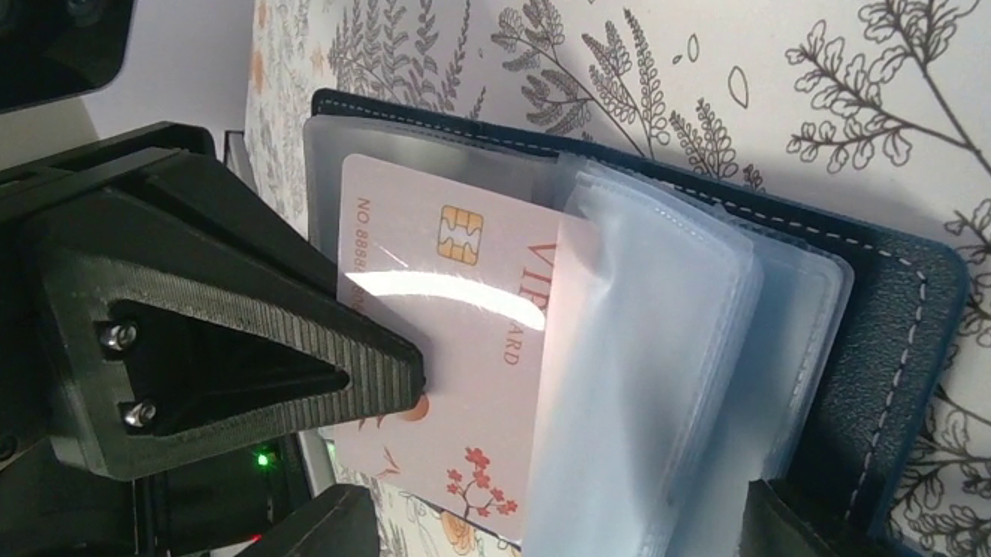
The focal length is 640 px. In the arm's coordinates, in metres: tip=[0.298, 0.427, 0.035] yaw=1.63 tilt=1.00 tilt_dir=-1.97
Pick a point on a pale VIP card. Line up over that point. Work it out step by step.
Pale VIP card: at (447, 247)
Spot straight below the gripper: (622, 501)
Gap right in the image: about -0.044 m
Gap up in the image: about 0.041 m
Image right, in the arm's axes = (cos(yaw), sin(yaw)) = (cos(1.63), sin(1.63)) = (-0.059, 0.998)
Image up, in the arm's axes = (-sin(yaw), cos(yaw)) = (-0.998, -0.059)
Move = gap right * image right + gap up * image up = -0.044 * (-0.059, 0.998) + 0.041 * (-0.998, -0.059) = (-0.038, -0.046) m
Goal = tip + move = (0.298, 0.427) + (-0.038, -0.046) = (0.260, 0.381) m
Length of the move = sqrt((-0.038)^2 + (-0.046)^2) = 0.060 m
Lined up already (within 0.02 m)? 0.060 >= 0.02, so no
